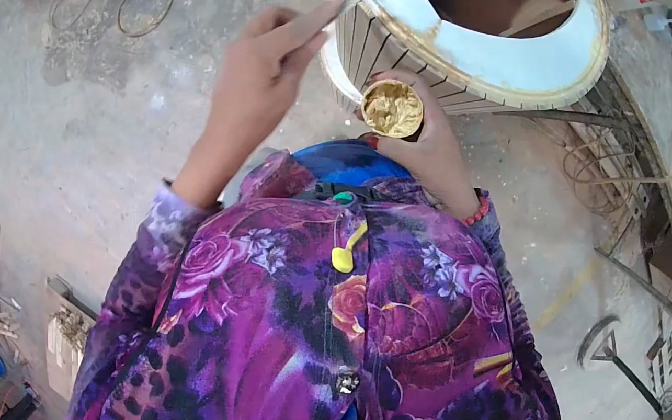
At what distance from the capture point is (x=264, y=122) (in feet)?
0.746

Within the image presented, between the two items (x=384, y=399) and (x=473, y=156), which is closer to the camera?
(x=384, y=399)

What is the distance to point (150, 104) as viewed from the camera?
43.28 inches

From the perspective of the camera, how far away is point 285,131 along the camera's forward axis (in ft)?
3.856

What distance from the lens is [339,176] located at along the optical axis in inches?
12.04

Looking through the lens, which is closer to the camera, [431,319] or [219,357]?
[219,357]

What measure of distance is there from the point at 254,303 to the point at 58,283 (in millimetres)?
1870

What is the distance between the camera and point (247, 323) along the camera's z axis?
6.18 inches

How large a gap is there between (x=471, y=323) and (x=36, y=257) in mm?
2151

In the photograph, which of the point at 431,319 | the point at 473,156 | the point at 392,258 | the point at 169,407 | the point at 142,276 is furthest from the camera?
the point at 473,156

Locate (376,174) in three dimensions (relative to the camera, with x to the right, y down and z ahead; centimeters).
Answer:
(4.1, -3.6, 32.4)

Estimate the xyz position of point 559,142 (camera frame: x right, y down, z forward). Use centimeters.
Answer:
(99.9, -32.2, 115.5)

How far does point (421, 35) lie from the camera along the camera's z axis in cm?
24.6

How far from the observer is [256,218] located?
21.0 centimetres

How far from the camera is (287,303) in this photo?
16.6 centimetres

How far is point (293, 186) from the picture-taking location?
309 millimetres

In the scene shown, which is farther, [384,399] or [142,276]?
[142,276]

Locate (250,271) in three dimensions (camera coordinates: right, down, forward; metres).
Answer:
(-0.049, 0.035, 0.177)

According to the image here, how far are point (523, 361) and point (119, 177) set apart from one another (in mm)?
1433

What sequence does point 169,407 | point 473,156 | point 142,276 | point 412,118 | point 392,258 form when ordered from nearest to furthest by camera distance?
point 169,407, point 392,258, point 142,276, point 412,118, point 473,156

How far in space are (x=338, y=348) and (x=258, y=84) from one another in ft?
0.589

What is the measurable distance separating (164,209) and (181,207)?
0.058 feet

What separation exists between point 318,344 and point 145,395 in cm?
9.8
